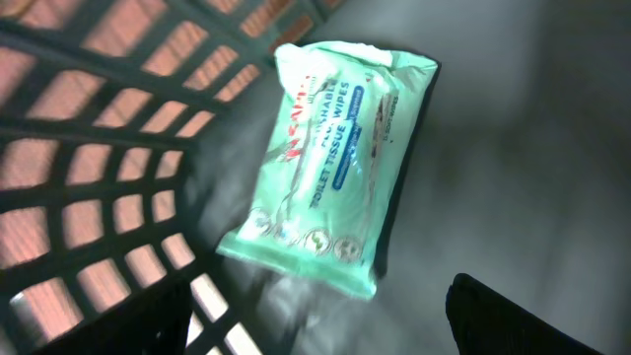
<question>distance camera the spot at (298, 303)</question>
<answer>Roughly 19.7 centimetres</answer>
<question>How much distance lies between the spot at (298, 303) and the spot at (133, 168), point to point?</question>
<answer>Roughly 12.2 centimetres</answer>
<question>What's the camera depth reading for the spot at (559, 117)?</question>
<answer>Roughly 15.4 centimetres</answer>
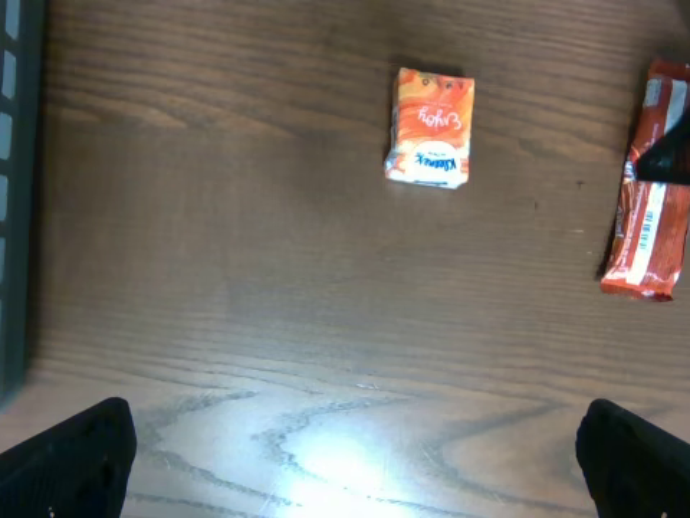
<question>distance camera the spot at (416, 292)</question>
<answer>Roughly 33.8 centimetres</answer>
<question>How much distance lies between the spot at (608, 156) and the spot at (416, 292), point to point?</question>
<answer>Roughly 18.2 centimetres</answer>
<question>What's the camera depth reading for the spot at (680, 52)?</question>
<answer>Roughly 35.6 centimetres</answer>
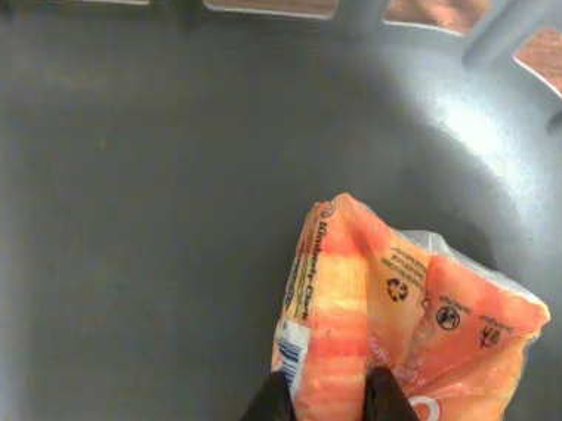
<question>distance camera the spot at (95, 56)</question>
<answer>Roughly 10.8 centimetres</answer>
<question>How much distance lies between the spot at (167, 262) and the spot at (187, 313), point to point?</question>
<answer>Roughly 1.2 centimetres</answer>
<question>What's the camera depth reading for the spot at (187, 313)?</question>
<answer>Roughly 10.7 centimetres</answer>
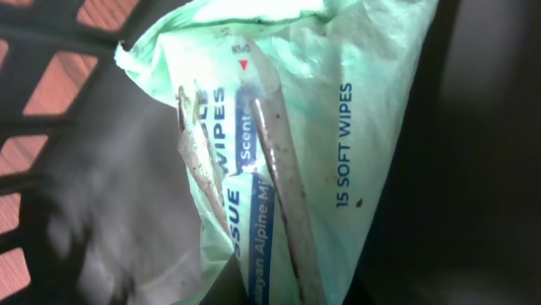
<question>distance camera the spot at (397, 243)</question>
<answer>Roughly 9.4 centimetres</answer>
<question>How much distance lies between the spot at (44, 124) and the spot at (539, 258), point to point?</question>
<answer>Roughly 15.3 centimetres</answer>
<question>What's the camera depth reading for the spot at (539, 258)?</question>
<answer>Roughly 8.2 centimetres</answer>
